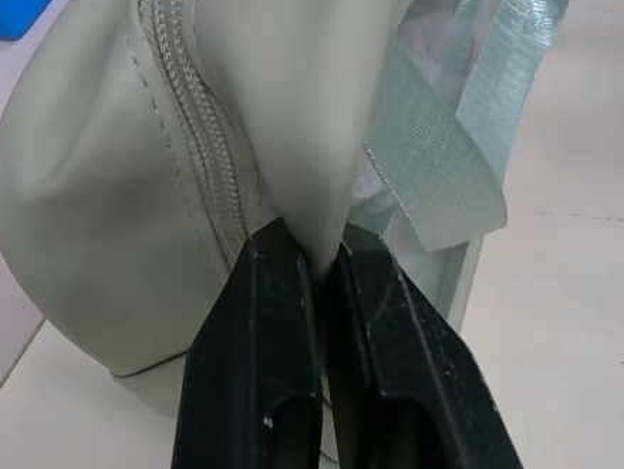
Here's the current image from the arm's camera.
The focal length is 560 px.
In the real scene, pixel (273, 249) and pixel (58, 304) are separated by 62 mm, point to point.
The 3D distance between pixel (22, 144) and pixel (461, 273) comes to 164 mm.
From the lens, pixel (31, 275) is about 109 mm away.
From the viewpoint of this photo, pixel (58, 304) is 116 mm away.
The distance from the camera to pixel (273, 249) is 80 mm.
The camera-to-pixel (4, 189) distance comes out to 99 mm.
